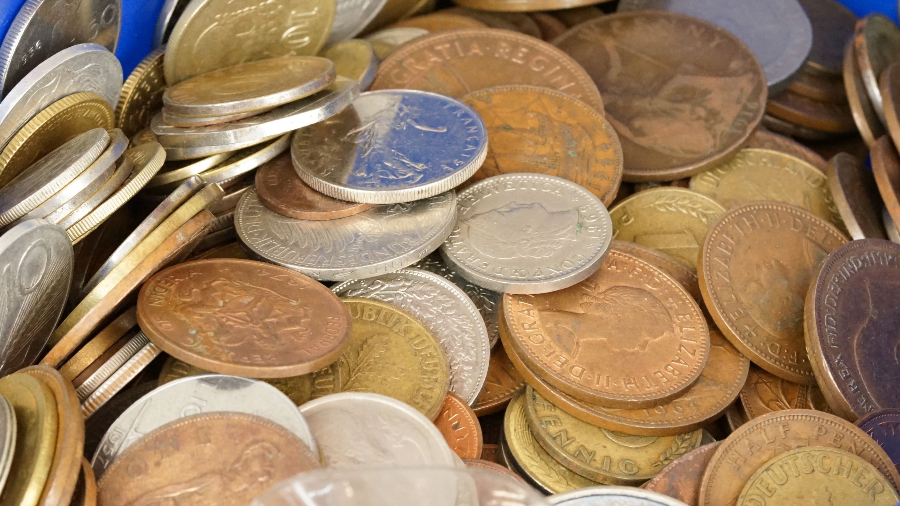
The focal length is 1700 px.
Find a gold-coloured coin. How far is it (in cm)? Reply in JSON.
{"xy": [23, 462], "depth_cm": 19.1}
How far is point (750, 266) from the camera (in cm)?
23.9
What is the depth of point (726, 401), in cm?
22.8
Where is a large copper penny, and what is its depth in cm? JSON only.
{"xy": [184, 490], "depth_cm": 19.7}
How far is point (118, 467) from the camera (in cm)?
20.0
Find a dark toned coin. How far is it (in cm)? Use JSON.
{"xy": [877, 324], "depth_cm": 23.2}
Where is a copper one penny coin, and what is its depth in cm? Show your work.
Pixel: (482, 64)
Endpoints: (383, 61), (589, 75)
Size in the image = sqrt((589 - 383)^2 + (75 - 61)^2) = 206 px
True size ≈ 3.2 cm
Distance = focal length * true size / size in the image = 1700 * 3.2 / 206 = 26.4 cm
